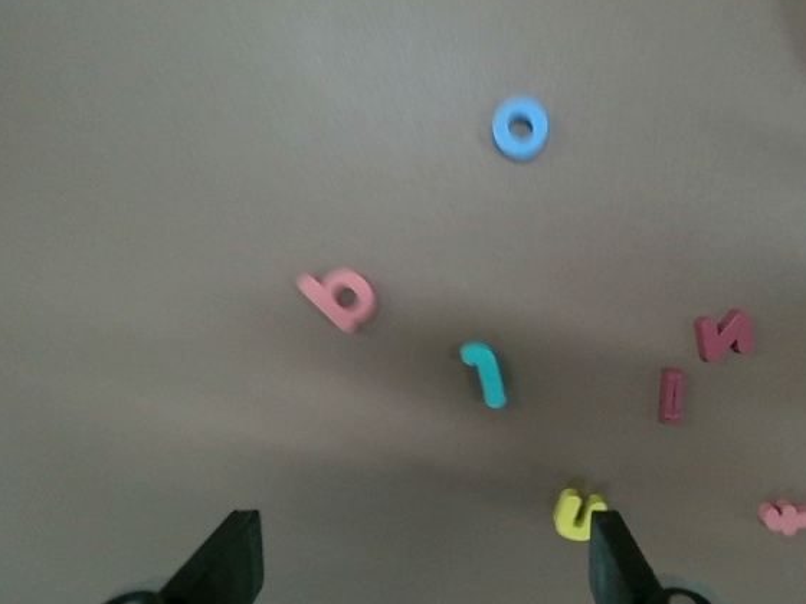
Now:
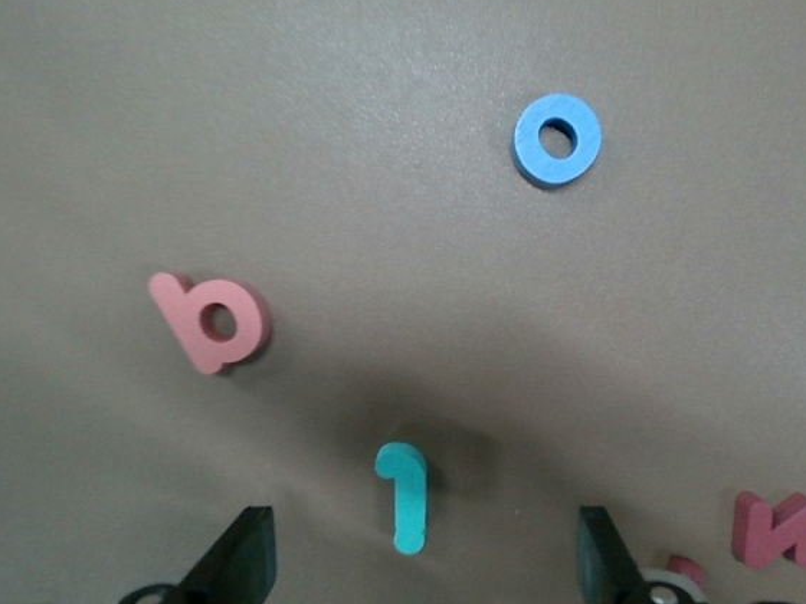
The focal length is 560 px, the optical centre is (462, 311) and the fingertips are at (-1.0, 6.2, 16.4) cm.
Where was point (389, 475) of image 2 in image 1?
[472, 362]
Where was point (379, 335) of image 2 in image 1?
[442, 280]
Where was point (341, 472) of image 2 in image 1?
[442, 370]
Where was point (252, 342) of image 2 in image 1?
[369, 306]
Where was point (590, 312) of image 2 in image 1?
[570, 230]
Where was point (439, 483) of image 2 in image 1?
[503, 360]
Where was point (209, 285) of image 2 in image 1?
[333, 274]
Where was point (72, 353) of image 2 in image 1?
[261, 339]
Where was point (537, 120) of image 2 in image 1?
[505, 120]
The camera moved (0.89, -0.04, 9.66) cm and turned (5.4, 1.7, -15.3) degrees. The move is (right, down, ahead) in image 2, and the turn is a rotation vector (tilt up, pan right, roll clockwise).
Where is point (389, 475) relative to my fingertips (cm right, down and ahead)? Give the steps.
Match in image 1: (472, 362)
Lens distortion: small
With the camera's turn undone = (472, 362) rotated by (-5.4, -1.7, 15.3) degrees = (435, 414)
Shift in y = 414 − 475 = -61 px
Pixels from centre = 414 − 311 = 103 px
Depth = (focal length × move down − pixels from centre × move ahead) ÷ shift = (560 × (-0.04) − 103 × 9.66) ÷ (-61) = (-22.4 − 994.98) ÷ (-61) = -1017.38 ÷ (-61) = 16.7 cm
Right of the camera = (x − centre x) × depth ÷ focal length = (389 − 462) × 16.7 ÷ 560 = -2.2 cm
Down from the camera = (y − centre y) × depth ÷ focal length = (475 − 311) × 16.7 ÷ 560 = 4.9 cm
Offset = (right, down, depth) − fingertips = (-2.2, 4.9, 16.7) − (-1.0, 6.2, 16.4) = (-1.2, -1.3, 0.3) cm
Between the fingers? maybe
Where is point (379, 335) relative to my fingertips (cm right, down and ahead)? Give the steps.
Match in image 1: (442, 280)
Lens distortion: small
With the camera's turn undone = (442, 280) rotated by (-5.4, -1.7, 15.3) degrees = (427, 326)
Shift in x = 427 − 379 = 48 px
Pixels from centre = 427 − 462 = -35 px
Depth = (focal length × move right − pixels from centre × move ahead) ÷ shift = (560 × 0.89 − (-35) × 9.66) ÷ 48 = (498.4 − (-338.1)) ÷ 48 = 836.5 ÷ 48 = 17.4 cm
Right of the camera = (x − centre x) × depth ÷ focal length = (379 − 462) × 17.4 ÷ 560 = -2.6 cm
Down from the camera = (y − centre y) × depth ÷ focal length = (335 − 311) × 17.4 ÷ 560 = 0.7 cm
Offset = (right, down, depth) − fingertips = (-2.6, 0.7, 17.4) − (-1.0, 6.2, 16.4) = (-1.6, -5.5, 1.0) cm
Between the fingers? no
